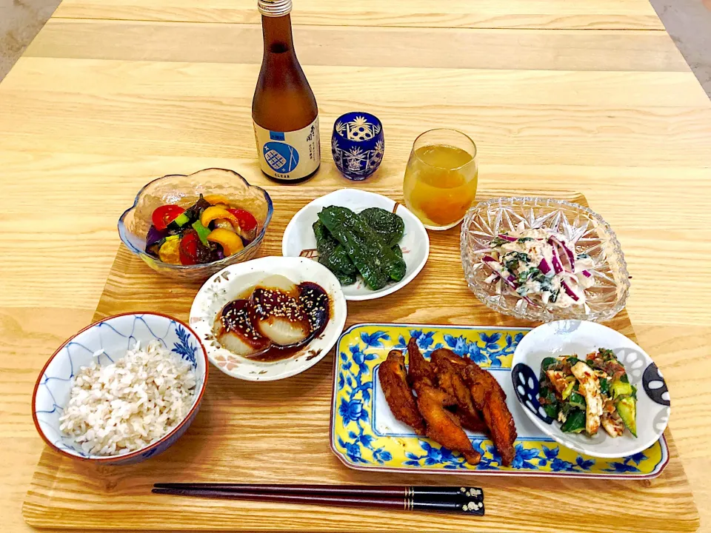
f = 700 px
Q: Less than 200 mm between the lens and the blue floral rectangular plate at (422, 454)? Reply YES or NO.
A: NO
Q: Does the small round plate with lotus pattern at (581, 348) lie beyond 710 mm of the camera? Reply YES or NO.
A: NO
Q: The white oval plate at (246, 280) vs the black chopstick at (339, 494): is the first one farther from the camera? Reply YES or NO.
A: YES
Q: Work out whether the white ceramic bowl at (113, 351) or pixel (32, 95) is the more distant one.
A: Pixel (32, 95)
